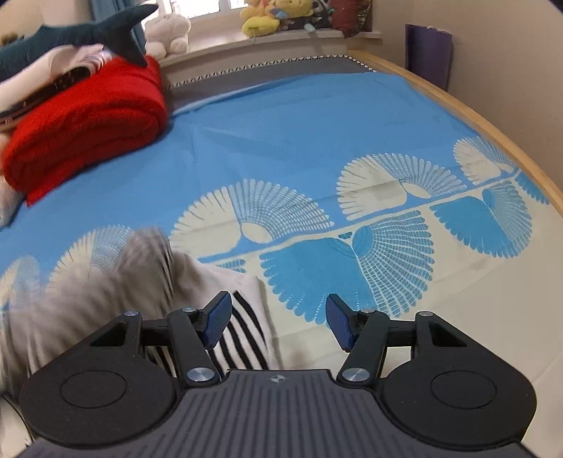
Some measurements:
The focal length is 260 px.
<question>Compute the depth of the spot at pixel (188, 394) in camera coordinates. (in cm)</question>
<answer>4.9</answer>
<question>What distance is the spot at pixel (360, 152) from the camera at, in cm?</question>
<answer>50.6</answer>
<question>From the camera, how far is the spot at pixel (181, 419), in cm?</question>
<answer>4.1</answer>
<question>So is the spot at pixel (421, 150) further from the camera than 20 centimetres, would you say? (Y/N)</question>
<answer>Y.</answer>
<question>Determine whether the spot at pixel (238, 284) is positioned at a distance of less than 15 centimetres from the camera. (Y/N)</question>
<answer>N.</answer>
